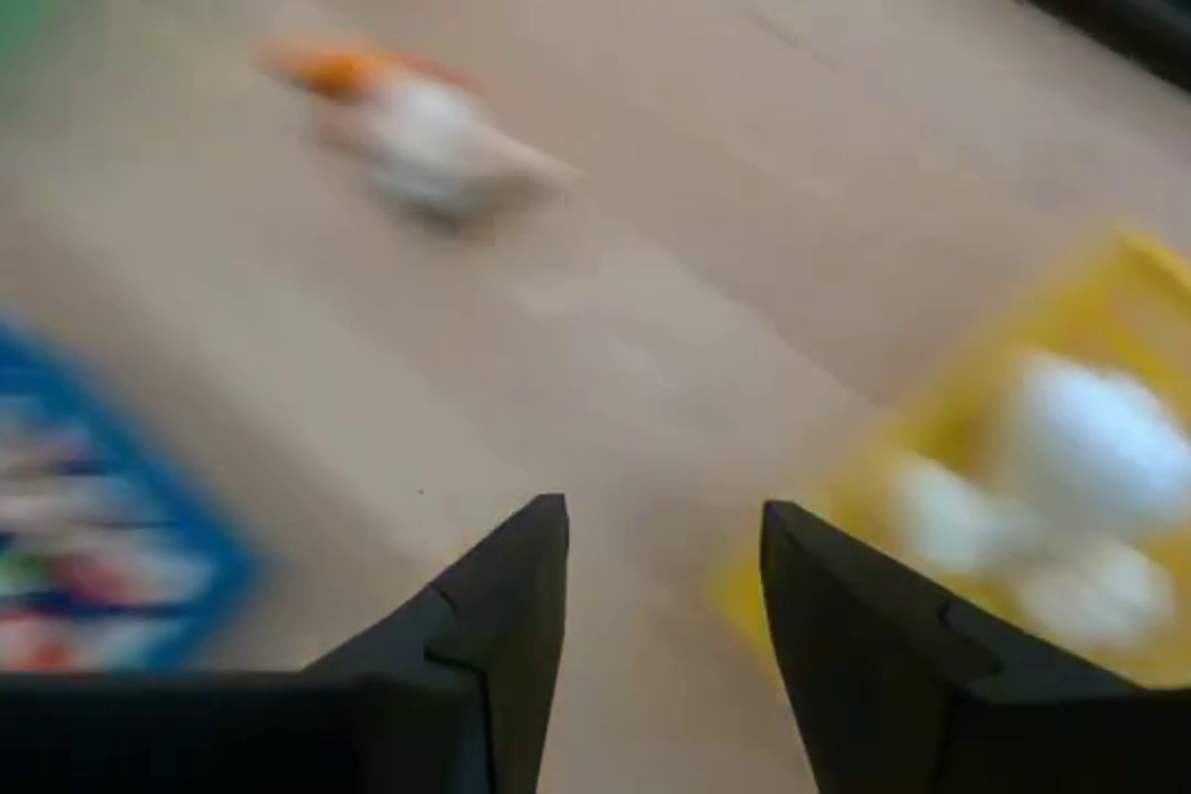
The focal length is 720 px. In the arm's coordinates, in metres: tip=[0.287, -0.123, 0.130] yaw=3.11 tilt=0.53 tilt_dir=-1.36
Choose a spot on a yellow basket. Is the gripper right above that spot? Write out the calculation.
Yellow basket: pixel (1136, 318)
Spot straight below the gripper: (691, 519)
Offset right in the image: about 0.143 m
Offset up in the image: about 0.065 m
Image right, in the arm's axes = (cos(yaw), sin(yaw)) = (cos(3.11), sin(3.11)) = (-1.000, 0.032)
Image up, in the arm's axes = (-sin(yaw), cos(yaw)) = (-0.032, -1.000)
Move = offset right * image right + offset up * image up = 0.143 * (-1.000, 0.032) + 0.065 * (-0.032, -1.000) = (-0.145, -0.060) m
Goal = tip + move = (0.287, -0.123) + (-0.145, -0.060) = (0.142, -0.183) m
Distance to move = sqrt((-0.145)^2 + (-0.060)^2) = 0.157 m
Lined up (within 0.02 m)? 0.157 >= 0.02, so no
